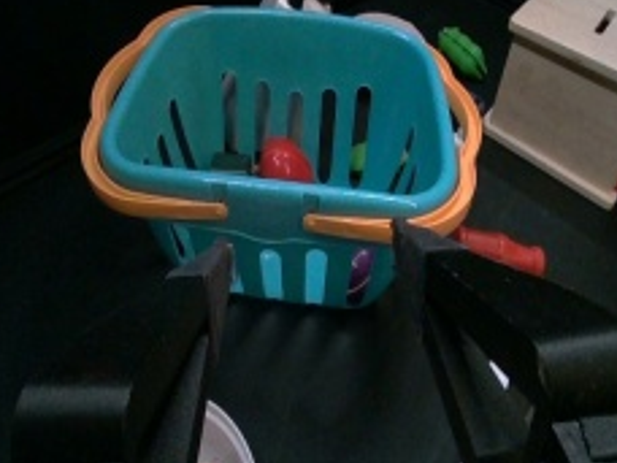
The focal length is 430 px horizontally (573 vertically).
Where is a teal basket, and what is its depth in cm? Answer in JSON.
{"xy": [209, 82], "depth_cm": 40.1}
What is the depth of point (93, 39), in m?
0.44
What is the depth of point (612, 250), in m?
0.40
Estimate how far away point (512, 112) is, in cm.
46.5
